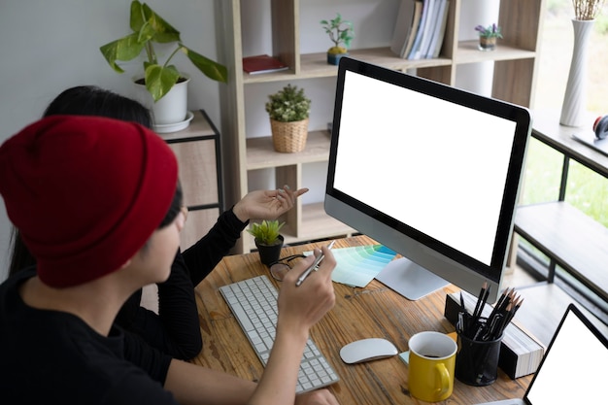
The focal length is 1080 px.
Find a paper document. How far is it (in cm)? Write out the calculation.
Location: (360, 263)
Opposite edges: (332, 273), (395, 253)
Size in pixels = sqrt((395 - 332)^2 + (273 - 253)^2) = 66 px
Actual size: about 15.5 cm
Distance = focal length * actual size / size in pixels = 1080 * 15.5 / 66 = 253.6 cm
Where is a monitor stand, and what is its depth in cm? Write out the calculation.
Location: (410, 279)
Opposite edges: (378, 273), (447, 285)
Size in pixels = sqrt((447 - 378)^2 + (285 - 273)^2) = 70 px
Actual size: about 15.8 cm
Distance = focal length * actual size / size in pixels = 1080 * 15.8 / 70 = 243.8 cm
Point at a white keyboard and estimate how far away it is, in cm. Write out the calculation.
Location: (263, 329)
Opposite edges: (231, 284), (324, 386)
Size in pixels = sqrt((324 - 231)^2 + (386 - 284)^2) = 138 px
Actual size: about 29.3 cm
Distance = focal length * actual size / size in pixels = 1080 * 29.3 / 138 = 229.3 cm
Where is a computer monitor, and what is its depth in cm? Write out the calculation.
Location: (425, 177)
Opposite edges: (357, 60), (495, 297)
Size in pixels = sqrt((495 - 357)^2 + (297 - 60)^2) = 274 px
Actual size: about 57.3 cm
Distance = focal length * actual size / size in pixels = 1080 * 57.3 / 274 = 225.9 cm
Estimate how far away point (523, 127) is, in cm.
204.8
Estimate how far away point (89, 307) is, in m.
1.765
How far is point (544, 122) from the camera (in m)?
3.174
